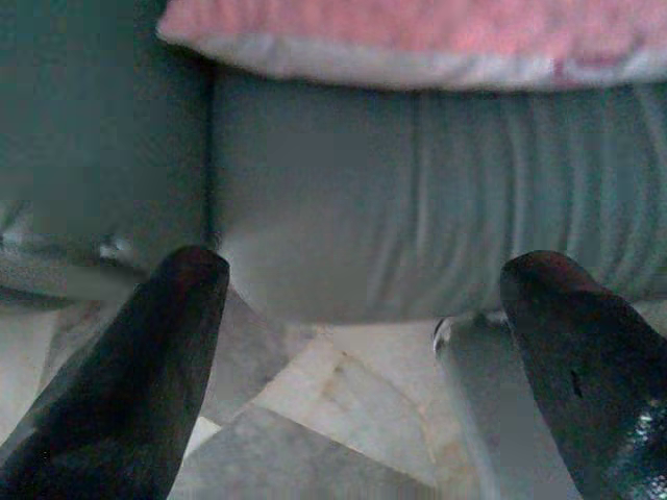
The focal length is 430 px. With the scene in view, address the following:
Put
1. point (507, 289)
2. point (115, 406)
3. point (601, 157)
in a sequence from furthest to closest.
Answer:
point (601, 157) → point (507, 289) → point (115, 406)

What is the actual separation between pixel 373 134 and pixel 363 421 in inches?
20.78

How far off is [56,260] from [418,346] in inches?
21.65

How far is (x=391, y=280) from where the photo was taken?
0.944 ft

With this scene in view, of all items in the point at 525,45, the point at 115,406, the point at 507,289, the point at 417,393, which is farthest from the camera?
the point at 417,393

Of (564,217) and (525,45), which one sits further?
(564,217)

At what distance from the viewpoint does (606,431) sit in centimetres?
6.2

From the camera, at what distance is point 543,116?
26.4cm

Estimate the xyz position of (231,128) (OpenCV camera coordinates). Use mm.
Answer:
(-71, -85, 285)

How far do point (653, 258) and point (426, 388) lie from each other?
45.6cm

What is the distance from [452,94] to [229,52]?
143 millimetres

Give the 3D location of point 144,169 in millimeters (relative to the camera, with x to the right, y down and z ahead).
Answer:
(-112, -49, 244)

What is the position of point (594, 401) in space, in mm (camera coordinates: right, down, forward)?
(40, 23, 65)

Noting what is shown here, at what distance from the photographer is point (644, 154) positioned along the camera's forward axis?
0.252m

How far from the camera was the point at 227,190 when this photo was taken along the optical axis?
28.4 cm

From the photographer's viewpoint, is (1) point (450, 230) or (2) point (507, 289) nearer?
(2) point (507, 289)

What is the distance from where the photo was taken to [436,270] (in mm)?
279

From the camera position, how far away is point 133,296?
76 mm

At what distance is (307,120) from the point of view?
278 millimetres

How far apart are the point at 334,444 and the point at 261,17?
0.623m

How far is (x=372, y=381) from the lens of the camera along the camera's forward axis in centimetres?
68.0

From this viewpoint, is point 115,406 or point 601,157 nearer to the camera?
point 115,406

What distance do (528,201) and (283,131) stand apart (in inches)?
6.47
